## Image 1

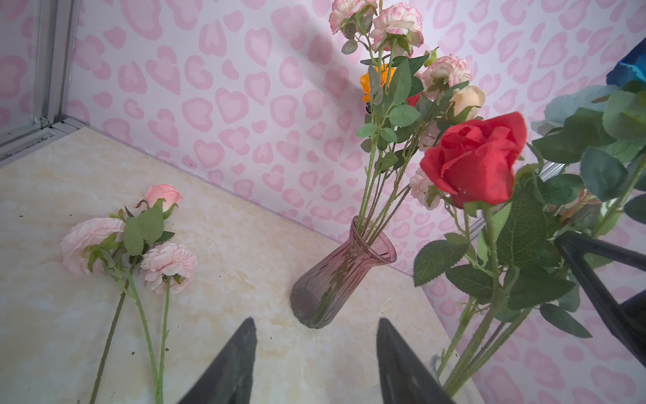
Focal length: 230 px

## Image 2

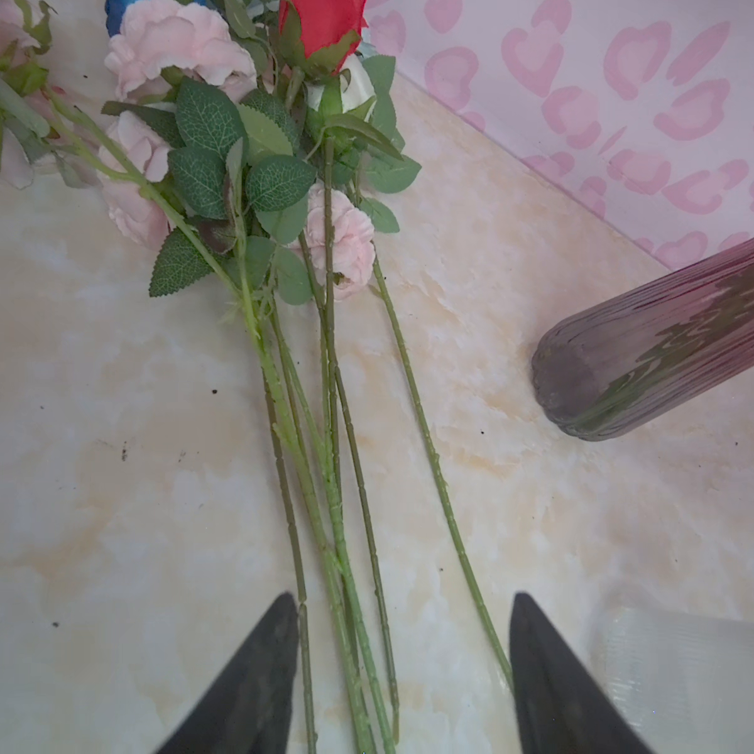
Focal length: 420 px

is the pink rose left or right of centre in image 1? Left
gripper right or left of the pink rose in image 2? Right
